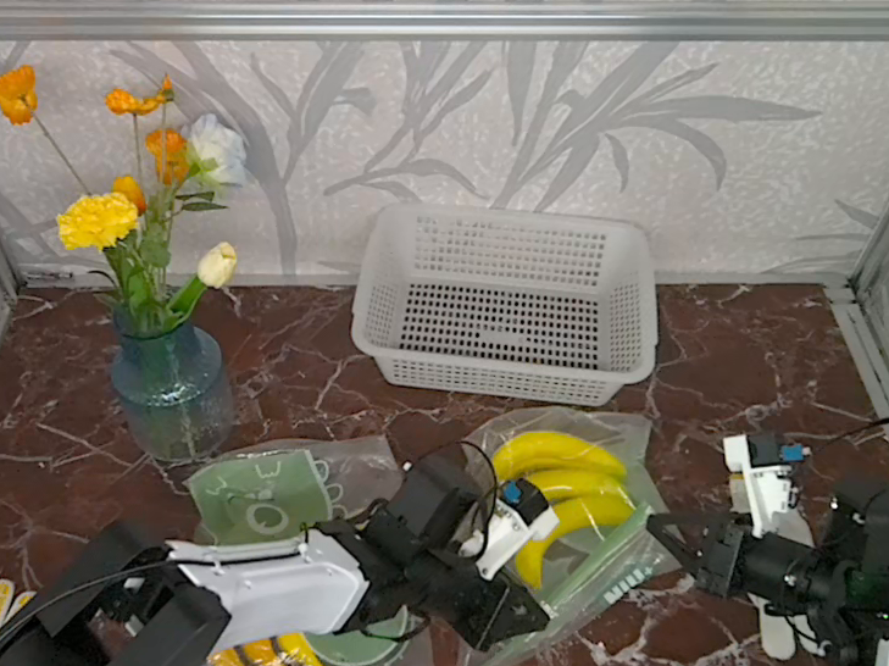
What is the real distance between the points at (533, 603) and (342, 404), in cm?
37.2
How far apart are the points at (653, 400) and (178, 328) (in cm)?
57.7
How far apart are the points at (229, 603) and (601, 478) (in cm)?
57.6
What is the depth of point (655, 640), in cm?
91.7
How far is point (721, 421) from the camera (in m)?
1.088
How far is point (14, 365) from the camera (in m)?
1.147
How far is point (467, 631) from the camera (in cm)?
78.8
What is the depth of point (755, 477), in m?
0.792
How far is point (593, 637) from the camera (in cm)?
91.5
